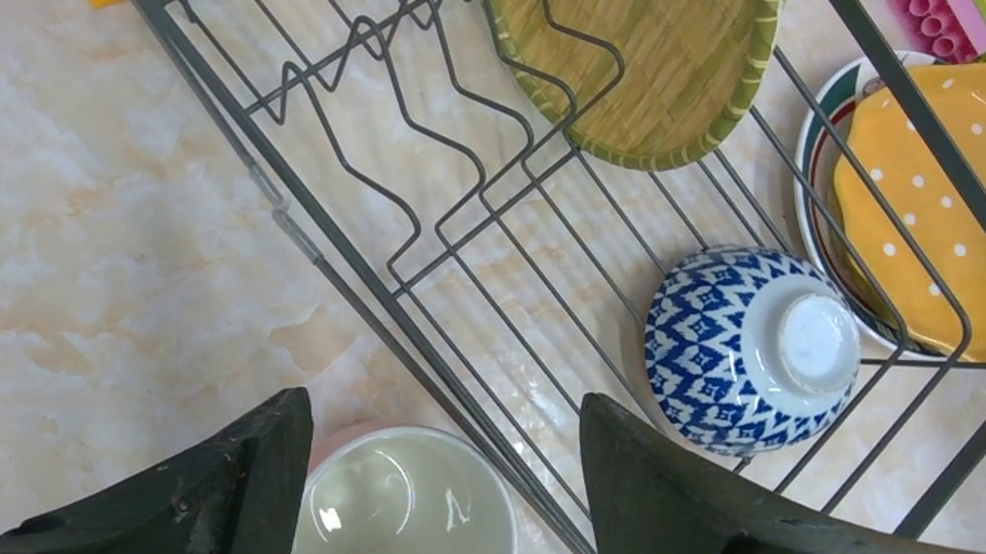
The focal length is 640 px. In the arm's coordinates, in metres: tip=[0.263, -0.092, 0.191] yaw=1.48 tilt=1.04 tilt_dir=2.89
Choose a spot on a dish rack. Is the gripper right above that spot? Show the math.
Dish rack: pixel (497, 245)
Spot straight below the gripper: (347, 418)
Error right in the image ≈ 0.078 m
Error up in the image ≈ 0.093 m
Image right, in the arm's axes = (cos(yaw), sin(yaw)) = (cos(1.48), sin(1.48)) = (0.091, 0.996)
Image up, in the arm's axes = (-sin(yaw), cos(yaw)) = (-0.996, 0.091)
Move = error right · image right + error up · image up = 0.078 · (0.091, 0.996) + 0.093 · (-0.996, 0.091) = (-0.086, 0.086) m
Goal = tip + move = (0.263, -0.092) + (-0.086, 0.086) = (0.177, -0.006) m
Distance to move = √((-0.086)² + 0.086²) = 0.122 m
Lined up (within 0.02 m)? 0.122 ≥ 0.02, so no
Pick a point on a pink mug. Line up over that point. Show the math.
Pink mug: pixel (405, 538)
Spot straight below the gripper: (347, 418)
Error right in the image ≈ 0.026 m
Error up in the image ≈ -0.056 m
Image right, in the arm's axes = (cos(yaw), sin(yaw)) = (cos(1.48), sin(1.48)) = (0.091, 0.996)
Image up, in the arm's axes = (-sin(yaw), cos(yaw)) = (-0.996, 0.091)
Move = error right · image right + error up · image up = 0.026 · (0.091, 0.996) + (-0.056) · (-0.996, 0.091) = (0.058, 0.021) m
Goal = tip + move = (0.263, -0.092) + (0.058, 0.021) = (0.321, -0.071) m
Distance to move = √(0.058² + 0.021²) = 0.062 m
Lined up already (within 0.02 m)? 0.062 ≥ 0.02, so no
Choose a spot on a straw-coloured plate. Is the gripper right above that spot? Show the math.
Straw-coloured plate: pixel (690, 24)
Spot straight below the gripper: (347, 418)
Error right in the image ≈ 0.108 m
Error up in the image ≈ 0.145 m
Image right, in the arm's axes = (cos(yaw), sin(yaw)) = (cos(1.48), sin(1.48)) = (0.091, 0.996)
Image up, in the arm's axes = (-sin(yaw), cos(yaw)) = (-0.996, 0.091)
Move = error right · image right + error up · image up = 0.108 · (0.091, 0.996) + 0.145 · (-0.996, 0.091) = (-0.135, 0.121) m
Goal = tip + move = (0.263, -0.092) + (-0.135, 0.121) = (0.128, 0.029) m
Distance to move = √((-0.135)² + 0.121²) = 0.181 m
Lined up (within 0.02 m)? 0.181 ≥ 0.02, so no
